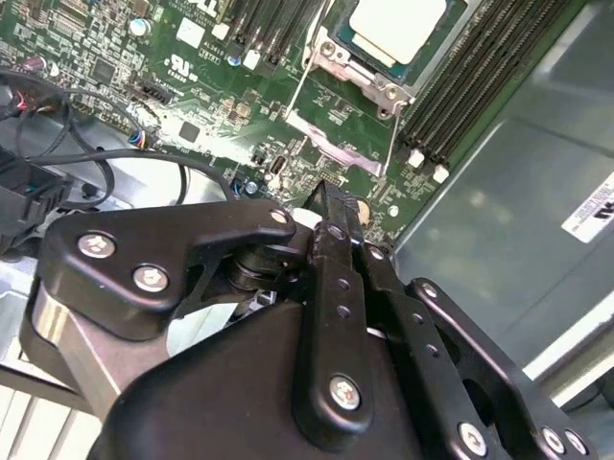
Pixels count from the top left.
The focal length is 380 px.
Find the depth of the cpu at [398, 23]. The camera depth at the cpu at [398, 23] is 21 cm.
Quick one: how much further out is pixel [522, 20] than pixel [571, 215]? Subtracting the depth of pixel [571, 215] from that of pixel [522, 20] gives 5 cm.
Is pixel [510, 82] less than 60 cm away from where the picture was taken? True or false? true
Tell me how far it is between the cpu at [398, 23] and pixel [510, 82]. The segment joining the cpu at [398, 23] and pixel [510, 82] has a length of 8 cm.
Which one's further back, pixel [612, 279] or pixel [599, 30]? Between pixel [612, 279] and pixel [599, 30], the greater distance from the camera belongs to pixel [599, 30].
